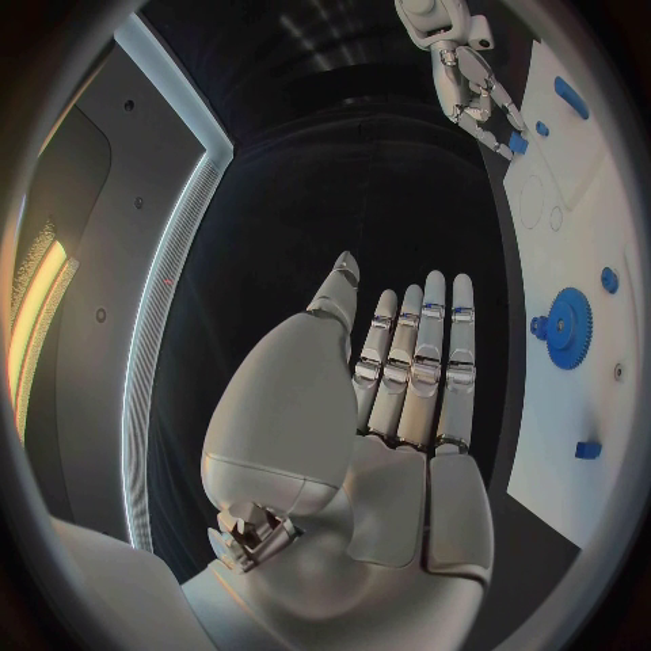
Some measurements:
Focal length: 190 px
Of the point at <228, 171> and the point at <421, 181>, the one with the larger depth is the point at <228, 171>.
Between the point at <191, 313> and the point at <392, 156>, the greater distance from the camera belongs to the point at <191, 313>.
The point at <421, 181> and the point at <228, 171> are 144.8 cm apart.
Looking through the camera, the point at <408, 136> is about 58.2 cm away.
